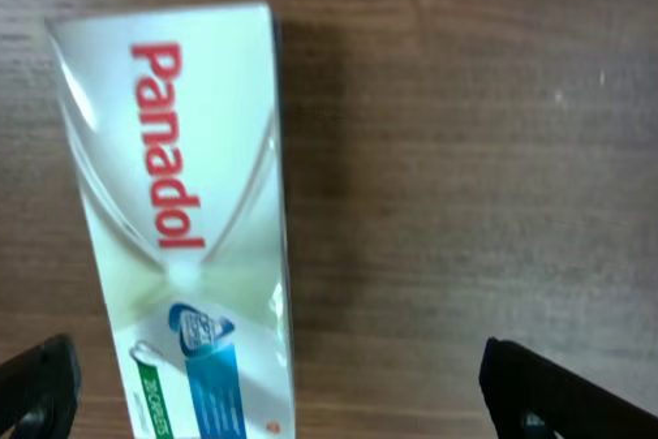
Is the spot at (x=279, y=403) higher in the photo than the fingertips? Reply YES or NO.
NO
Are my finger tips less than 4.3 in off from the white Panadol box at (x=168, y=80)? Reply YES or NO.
YES
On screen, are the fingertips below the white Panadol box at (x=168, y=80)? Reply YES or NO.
YES
